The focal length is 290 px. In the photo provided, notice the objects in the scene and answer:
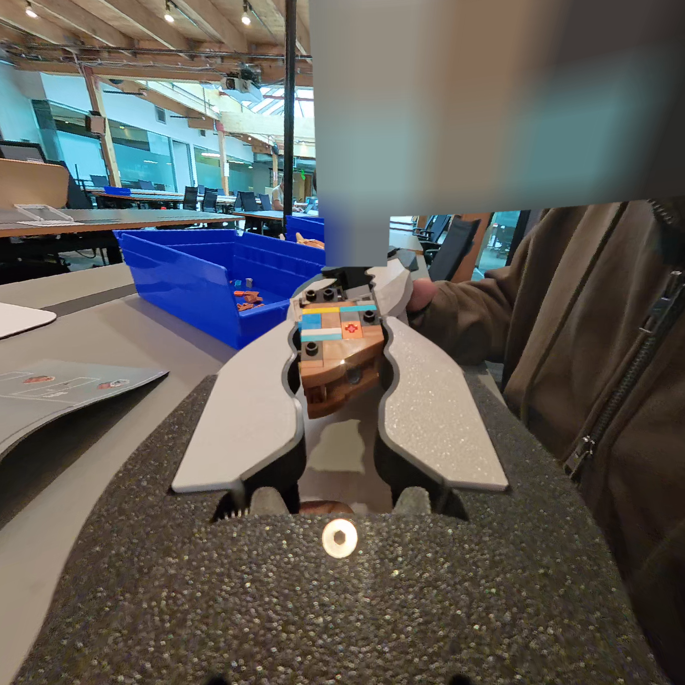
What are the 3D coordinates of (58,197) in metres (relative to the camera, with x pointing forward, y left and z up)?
(1.566, 1.546, 0.792)

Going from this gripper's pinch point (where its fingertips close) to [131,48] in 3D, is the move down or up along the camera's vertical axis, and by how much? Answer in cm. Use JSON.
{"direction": "up", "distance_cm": 500.7}

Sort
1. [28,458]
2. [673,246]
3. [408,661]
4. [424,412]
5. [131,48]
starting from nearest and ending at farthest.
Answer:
[408,661], [424,412], [673,246], [28,458], [131,48]

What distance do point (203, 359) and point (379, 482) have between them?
0.771ft

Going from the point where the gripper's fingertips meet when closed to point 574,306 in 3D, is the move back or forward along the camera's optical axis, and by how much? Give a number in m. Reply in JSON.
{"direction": "forward", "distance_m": 0.066}

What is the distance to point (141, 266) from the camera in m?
0.419

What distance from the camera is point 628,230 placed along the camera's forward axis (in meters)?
0.181

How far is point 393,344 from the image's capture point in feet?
0.349

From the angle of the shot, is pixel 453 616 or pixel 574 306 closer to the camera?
pixel 453 616

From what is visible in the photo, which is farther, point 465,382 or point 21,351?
point 21,351

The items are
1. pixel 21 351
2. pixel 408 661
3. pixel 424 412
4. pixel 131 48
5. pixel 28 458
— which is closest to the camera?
pixel 408 661

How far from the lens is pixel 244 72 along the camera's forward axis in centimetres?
478.5

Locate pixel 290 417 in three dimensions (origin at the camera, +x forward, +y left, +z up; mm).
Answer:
(78, 14, -20)

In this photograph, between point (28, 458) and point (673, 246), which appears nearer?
point (673, 246)

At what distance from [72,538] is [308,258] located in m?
0.424

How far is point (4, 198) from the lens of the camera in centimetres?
137.4

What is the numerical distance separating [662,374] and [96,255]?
13.543 ft

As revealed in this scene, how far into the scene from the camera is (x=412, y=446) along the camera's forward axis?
0.070 meters

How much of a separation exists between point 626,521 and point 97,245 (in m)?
2.347

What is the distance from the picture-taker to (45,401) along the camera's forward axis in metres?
0.199

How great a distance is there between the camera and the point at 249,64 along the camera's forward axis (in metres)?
4.922

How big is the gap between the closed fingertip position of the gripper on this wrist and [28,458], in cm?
23.2

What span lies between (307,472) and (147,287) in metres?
0.398

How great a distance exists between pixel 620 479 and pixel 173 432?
0.221 meters

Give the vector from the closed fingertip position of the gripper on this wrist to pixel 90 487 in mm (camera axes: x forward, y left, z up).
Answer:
(34, 156, -100)

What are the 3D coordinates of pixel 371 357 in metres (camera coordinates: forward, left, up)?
(0.113, -0.011, -0.006)

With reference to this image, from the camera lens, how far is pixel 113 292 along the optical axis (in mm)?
481
